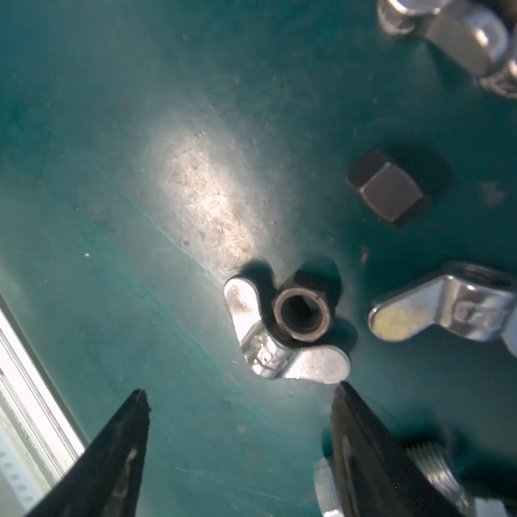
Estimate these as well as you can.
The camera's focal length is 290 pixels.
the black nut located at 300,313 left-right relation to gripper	right
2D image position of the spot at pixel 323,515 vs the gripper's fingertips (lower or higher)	lower
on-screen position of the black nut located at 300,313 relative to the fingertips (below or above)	above
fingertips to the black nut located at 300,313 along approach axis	0.030 m
